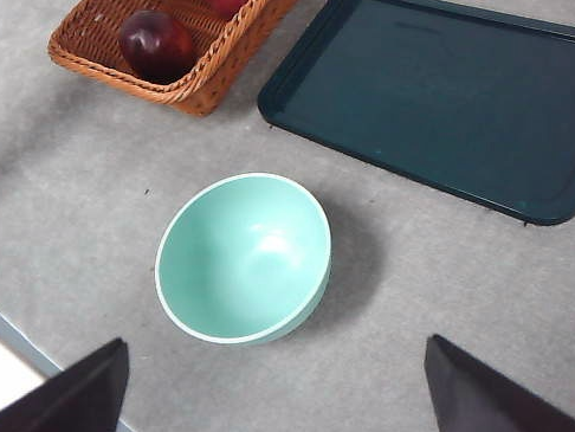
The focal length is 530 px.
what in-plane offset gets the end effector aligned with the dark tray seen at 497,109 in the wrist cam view Right: 6.4 inches and up: 0.4 inches
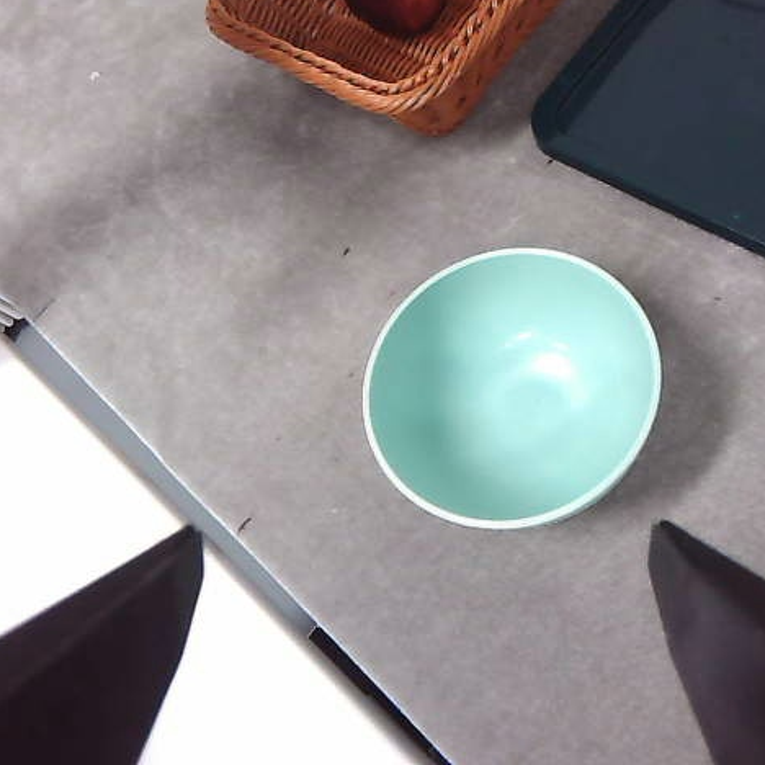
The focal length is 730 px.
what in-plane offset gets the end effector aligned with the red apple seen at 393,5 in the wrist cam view Left: 0.8 inches and up: 4.5 inches
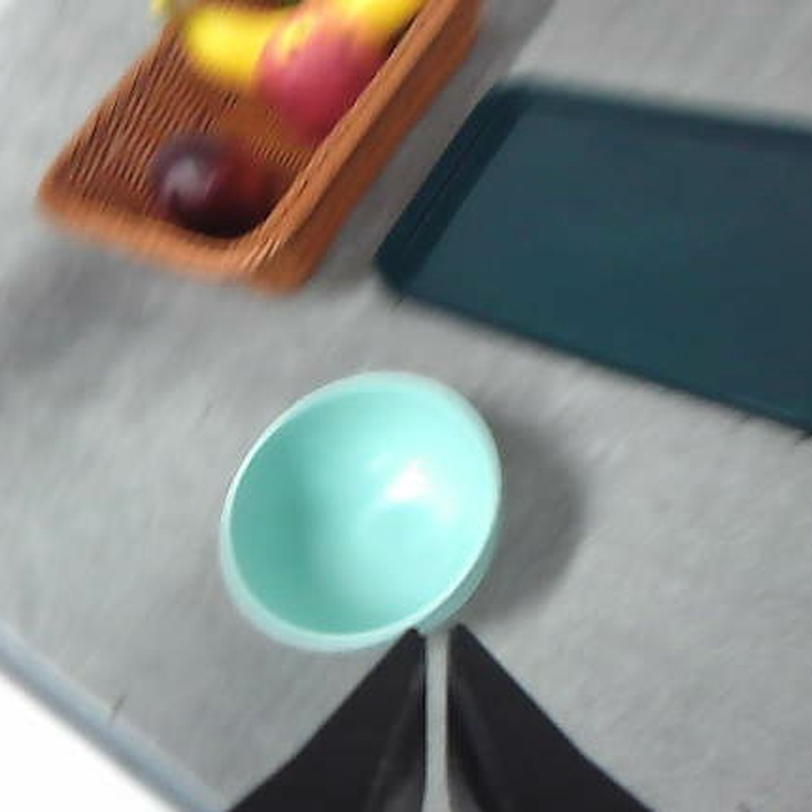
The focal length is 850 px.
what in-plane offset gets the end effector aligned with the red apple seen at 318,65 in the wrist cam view Left: 2.4 inches and up: 3.9 inches
